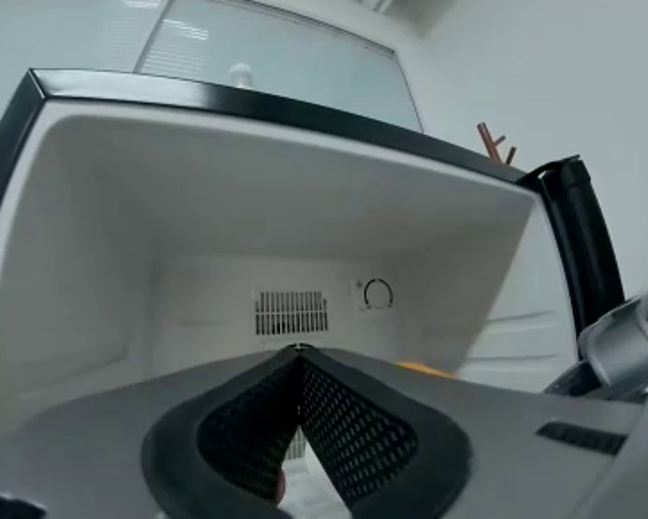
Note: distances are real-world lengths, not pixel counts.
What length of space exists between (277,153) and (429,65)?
5.017 feet

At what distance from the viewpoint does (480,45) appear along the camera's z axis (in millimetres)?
918

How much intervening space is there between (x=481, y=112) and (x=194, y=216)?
126.2 cm

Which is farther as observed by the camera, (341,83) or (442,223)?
(341,83)

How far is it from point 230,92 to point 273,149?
3.5cm

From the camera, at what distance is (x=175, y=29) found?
2.037 feet

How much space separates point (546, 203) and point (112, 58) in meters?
1.028

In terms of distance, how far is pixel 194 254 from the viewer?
266 mm

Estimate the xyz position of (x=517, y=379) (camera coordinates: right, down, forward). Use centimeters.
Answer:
(18.9, 12.2, 23.3)

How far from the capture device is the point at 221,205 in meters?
0.169

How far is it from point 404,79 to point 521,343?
3.990ft

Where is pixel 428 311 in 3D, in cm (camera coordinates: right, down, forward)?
(13.2, 6.8, 34.1)

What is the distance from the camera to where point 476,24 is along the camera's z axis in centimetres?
90.5

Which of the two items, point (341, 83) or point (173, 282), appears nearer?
point (173, 282)

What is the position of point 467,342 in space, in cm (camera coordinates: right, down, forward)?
(16.0, 9.5, 28.9)

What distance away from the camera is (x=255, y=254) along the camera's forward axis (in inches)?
11.27

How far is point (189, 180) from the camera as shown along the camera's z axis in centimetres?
13.4

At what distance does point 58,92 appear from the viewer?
0.071 meters

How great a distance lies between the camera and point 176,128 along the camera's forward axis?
3.81 inches

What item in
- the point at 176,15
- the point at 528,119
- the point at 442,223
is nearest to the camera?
the point at 442,223

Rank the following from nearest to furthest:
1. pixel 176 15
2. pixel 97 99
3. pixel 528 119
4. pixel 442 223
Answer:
pixel 97 99 < pixel 442 223 < pixel 176 15 < pixel 528 119

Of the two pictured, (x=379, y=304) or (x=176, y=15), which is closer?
(x=379, y=304)

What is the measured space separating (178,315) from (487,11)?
1.593 meters
